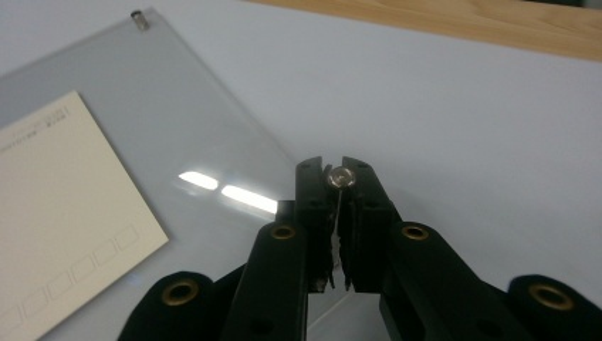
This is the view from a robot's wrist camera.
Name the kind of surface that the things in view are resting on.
They are resting on a smooth, white, flat surface.
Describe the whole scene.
A black gripper with brass-coloured rings reaches in from the bottom, with a small, shiny, round-headed metal piece between its fingertips. To the left, a clear sheet with a metal fitting at its corner lies on a white surface, with a cream card printed with a row of small boxes. A light wooden strip runs along the top right.
In this image, is the spot at pixel <128, 135> over 30 cm away from the camera? Write 1 for yes and 0 for no.
0
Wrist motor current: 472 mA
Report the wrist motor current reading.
472 mA
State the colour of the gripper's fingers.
The gripper's fingers are black.
